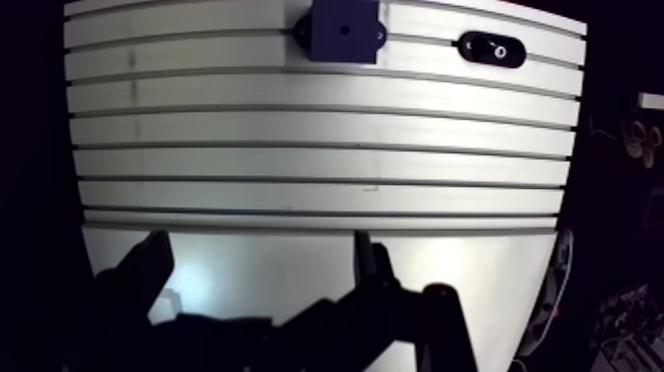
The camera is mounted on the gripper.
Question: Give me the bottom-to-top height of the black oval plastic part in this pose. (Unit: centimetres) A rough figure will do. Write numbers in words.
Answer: Six centimetres.

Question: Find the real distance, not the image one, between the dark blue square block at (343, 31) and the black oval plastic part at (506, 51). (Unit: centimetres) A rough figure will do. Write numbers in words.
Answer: Twenty-three centimetres.

